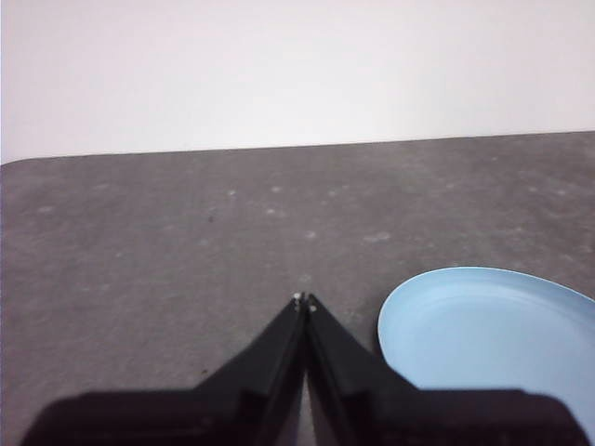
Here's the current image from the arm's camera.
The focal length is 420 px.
Input: depth check: the point at 546,213 vs the plate @ 493,334, which is farther
Format: JSON
Output: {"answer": "point at 546,213"}
Input: Is the point at 332,111 at less than 50 centimetres from the camera? Format: JSON
Output: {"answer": false}
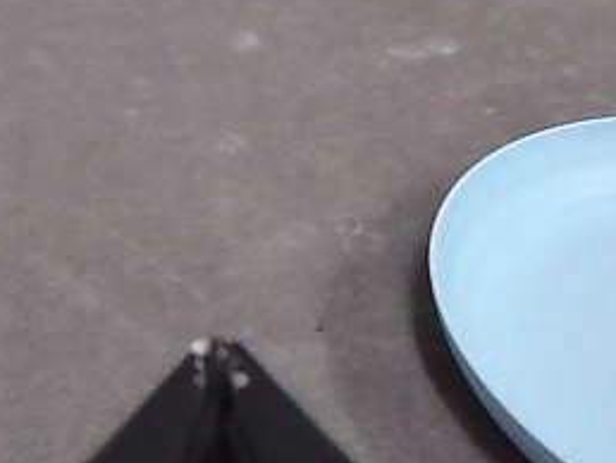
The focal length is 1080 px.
Input: depth check: the point at 206,433 vs the point at 34,72, which is farther
Format: JSON
Output: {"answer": "point at 34,72"}
Input: Is the point at 333,409 at less than 16 centimetres from the camera? Format: JSON
Output: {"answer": false}
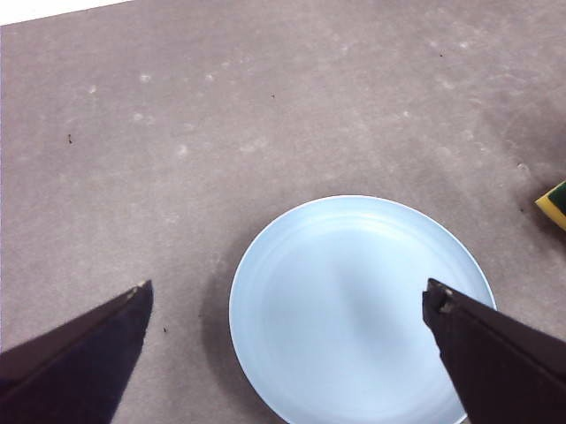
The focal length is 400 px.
Input: depth check: the point at 62,18 vs the point at 346,160, which is farther
Format: JSON
Output: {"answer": "point at 62,18"}
Input: Is the point at 328,160 at less than 60 centimetres from the camera? Format: JSON
Output: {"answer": true}
